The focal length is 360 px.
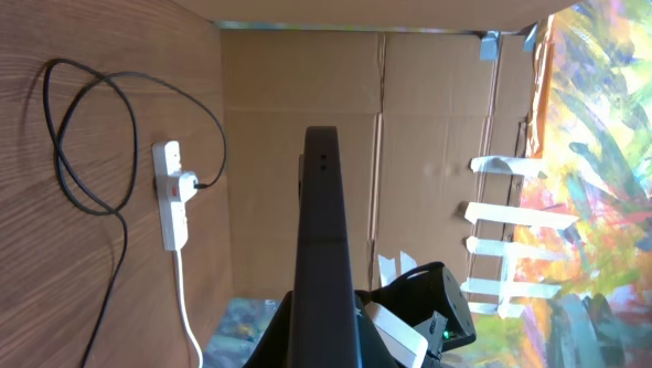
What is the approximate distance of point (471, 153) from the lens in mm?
1015

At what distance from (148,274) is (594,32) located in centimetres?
121.0

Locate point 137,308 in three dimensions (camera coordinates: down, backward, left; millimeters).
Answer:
(208, -598, 315)

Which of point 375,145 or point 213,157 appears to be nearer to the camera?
point 213,157

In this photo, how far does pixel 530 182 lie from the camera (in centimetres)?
104.4

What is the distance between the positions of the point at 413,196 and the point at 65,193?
0.846 meters

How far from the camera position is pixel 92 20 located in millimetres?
471

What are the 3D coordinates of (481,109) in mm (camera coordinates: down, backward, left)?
(-204, -982, -429)

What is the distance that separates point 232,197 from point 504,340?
1003mm

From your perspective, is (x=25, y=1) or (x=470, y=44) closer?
(x=25, y=1)

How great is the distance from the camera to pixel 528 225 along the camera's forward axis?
107.7 centimetres

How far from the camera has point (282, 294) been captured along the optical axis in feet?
3.844

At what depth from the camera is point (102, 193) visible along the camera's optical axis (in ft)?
1.642

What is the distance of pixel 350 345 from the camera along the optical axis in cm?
6.6

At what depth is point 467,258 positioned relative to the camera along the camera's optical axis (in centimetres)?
110.2

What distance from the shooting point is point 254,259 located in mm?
1145

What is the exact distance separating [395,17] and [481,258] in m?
0.748

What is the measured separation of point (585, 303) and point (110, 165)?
136.6cm

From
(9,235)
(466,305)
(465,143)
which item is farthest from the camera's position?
(465,143)

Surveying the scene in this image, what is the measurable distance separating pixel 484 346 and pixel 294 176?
33.49 inches

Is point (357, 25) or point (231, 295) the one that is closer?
point (357, 25)

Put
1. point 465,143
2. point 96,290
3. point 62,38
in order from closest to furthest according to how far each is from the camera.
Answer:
point 62,38 → point 96,290 → point 465,143

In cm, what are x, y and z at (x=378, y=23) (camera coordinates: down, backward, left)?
(-39.6, -88.0, -13.1)
